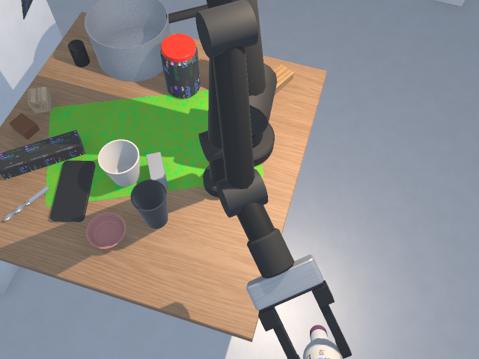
What distance separates the cup at pixel (150, 200) from the camera? [inches] Round it. Format: JSON
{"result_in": 36}
If you measured from the camera, would the pot at pixel (131, 31) or the bowl at pixel (105, 230) be closer? Format: JSON
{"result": "bowl"}
how far between the surface at (319, 139) and the surface at (156, 7)
[inches] Round it. Format: JSON
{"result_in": 35}
